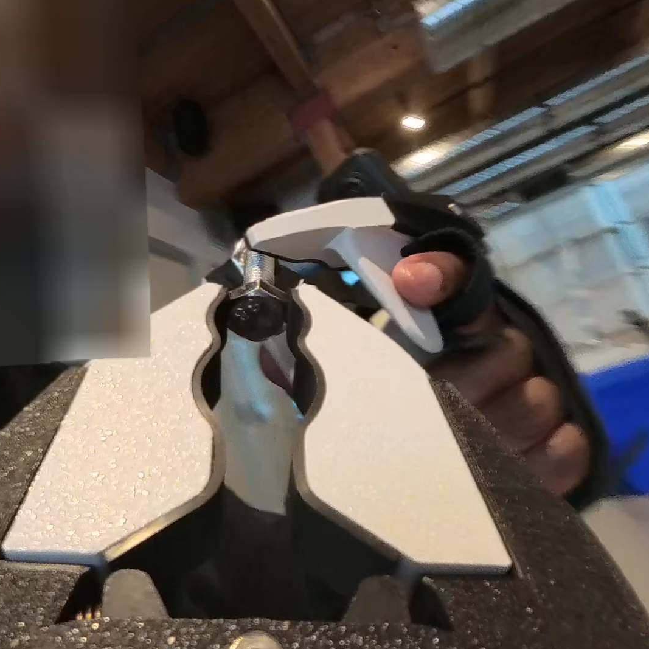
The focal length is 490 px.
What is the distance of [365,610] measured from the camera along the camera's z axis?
0.189ft

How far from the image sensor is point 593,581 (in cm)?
6.6

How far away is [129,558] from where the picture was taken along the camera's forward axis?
0.202ft

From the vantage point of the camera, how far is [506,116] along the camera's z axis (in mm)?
4784

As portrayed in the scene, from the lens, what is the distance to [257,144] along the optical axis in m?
3.596

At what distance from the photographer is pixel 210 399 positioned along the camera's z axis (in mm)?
101

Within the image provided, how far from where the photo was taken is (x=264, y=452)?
3.774 meters

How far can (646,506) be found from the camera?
1.523 ft

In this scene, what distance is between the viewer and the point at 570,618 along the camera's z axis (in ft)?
0.202
